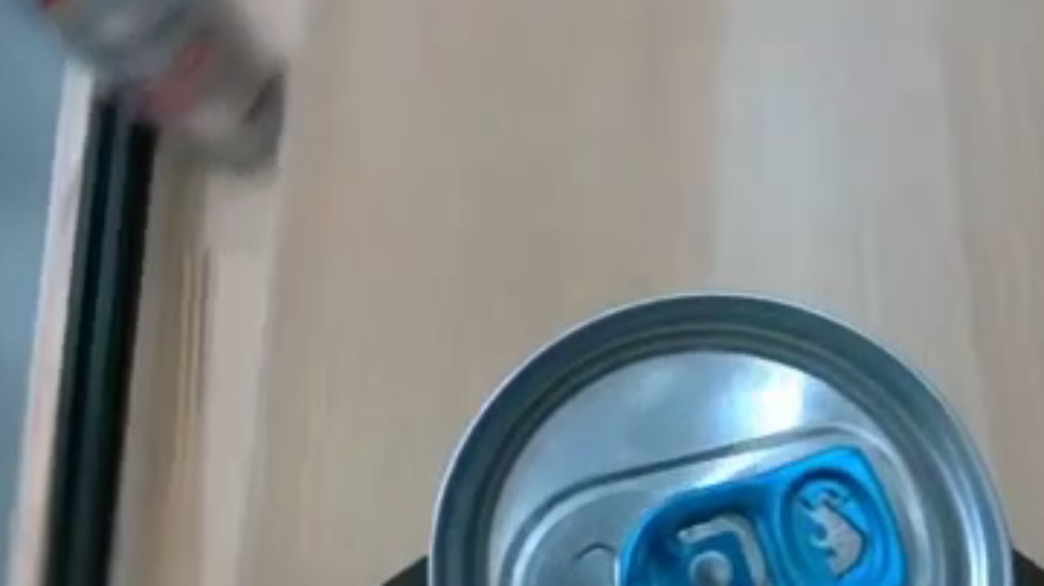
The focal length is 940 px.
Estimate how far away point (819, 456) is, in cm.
8.1
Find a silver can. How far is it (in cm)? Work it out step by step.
Pixel: (720, 575)
Opposite edges: (430, 583), (1010, 583)
Size in pixels = 1010 − 430 = 580 px
Physical size ≈ 4.8 cm
Distance from the camera = focal length × physical size / size in pixels = 940 × 4.8 / 580 = 7.8 cm
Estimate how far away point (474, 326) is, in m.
0.225
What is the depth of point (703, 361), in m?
0.087
